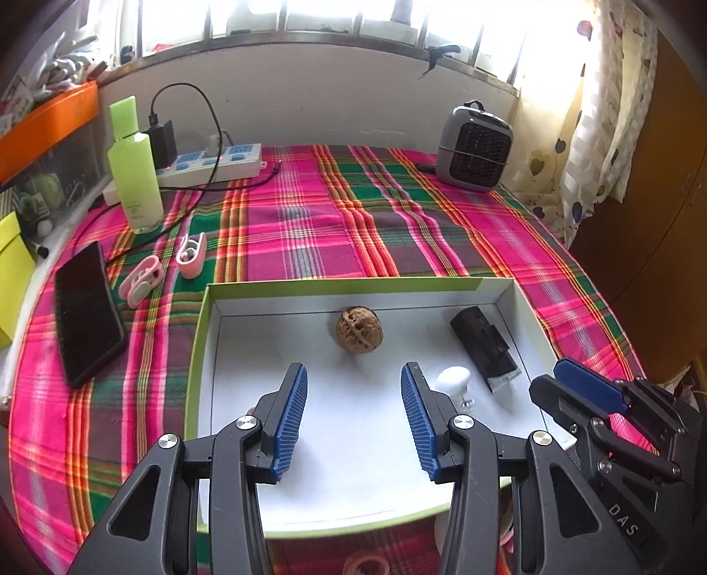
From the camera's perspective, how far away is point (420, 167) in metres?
0.41

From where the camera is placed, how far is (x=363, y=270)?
23.5 cm

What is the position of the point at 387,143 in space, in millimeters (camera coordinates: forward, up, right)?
(525, 346, 74)

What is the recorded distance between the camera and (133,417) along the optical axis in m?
0.13

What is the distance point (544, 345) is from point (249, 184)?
0.36 meters

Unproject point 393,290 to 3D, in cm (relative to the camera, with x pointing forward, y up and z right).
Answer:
(19.2, 0.7, 2.8)

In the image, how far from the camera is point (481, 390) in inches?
6.92

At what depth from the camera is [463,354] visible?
0.634ft

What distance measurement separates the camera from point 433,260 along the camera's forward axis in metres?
0.26

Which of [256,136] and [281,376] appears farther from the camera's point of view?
[256,136]

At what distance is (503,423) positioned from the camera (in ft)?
0.53

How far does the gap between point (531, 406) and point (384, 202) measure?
0.875 feet

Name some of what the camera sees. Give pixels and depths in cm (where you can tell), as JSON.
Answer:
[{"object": "walnut", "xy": [359, 330], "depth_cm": 16.7}, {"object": "green bottle", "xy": [134, 172]}, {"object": "grey heater", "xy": [474, 147], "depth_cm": 33.0}, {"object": "power strip", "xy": [212, 161], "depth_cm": 29.9}, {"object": "dark phone", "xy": [86, 309]}]

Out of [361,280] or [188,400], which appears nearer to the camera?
[188,400]

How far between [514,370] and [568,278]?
23.6 centimetres

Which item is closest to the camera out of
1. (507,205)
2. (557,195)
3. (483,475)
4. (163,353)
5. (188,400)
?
(483,475)

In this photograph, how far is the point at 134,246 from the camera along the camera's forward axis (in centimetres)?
21.8

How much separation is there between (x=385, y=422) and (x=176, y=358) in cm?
14.9
